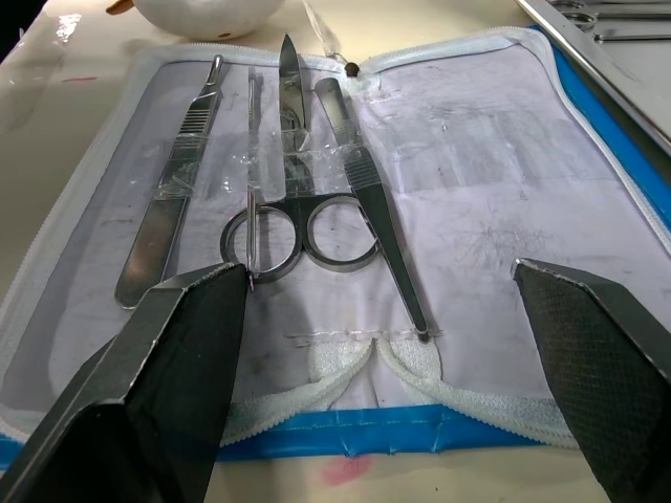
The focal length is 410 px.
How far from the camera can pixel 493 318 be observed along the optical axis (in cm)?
9.3

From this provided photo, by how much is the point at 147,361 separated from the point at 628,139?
14.7 cm

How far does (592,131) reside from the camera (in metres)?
0.129

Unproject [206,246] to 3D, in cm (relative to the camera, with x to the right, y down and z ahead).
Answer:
(-3.4, -0.1, 11.0)

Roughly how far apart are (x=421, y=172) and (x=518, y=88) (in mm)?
62

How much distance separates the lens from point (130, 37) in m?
0.232

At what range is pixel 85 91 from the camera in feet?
0.618

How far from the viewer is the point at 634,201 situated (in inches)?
4.30

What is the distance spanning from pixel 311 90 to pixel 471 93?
2.30 inches

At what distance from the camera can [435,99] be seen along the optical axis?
14.7cm

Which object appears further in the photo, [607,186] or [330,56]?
[330,56]

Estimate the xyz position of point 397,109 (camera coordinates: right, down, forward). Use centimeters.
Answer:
(2.2, -4.9, 14.3)

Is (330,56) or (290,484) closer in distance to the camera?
(290,484)

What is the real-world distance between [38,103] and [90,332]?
0.149 metres

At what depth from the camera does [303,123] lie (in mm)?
140

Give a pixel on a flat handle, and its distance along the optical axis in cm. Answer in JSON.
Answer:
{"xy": [167, 225], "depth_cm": 11.3}

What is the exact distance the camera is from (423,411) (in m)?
0.081

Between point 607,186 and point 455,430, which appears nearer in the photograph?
point 455,430
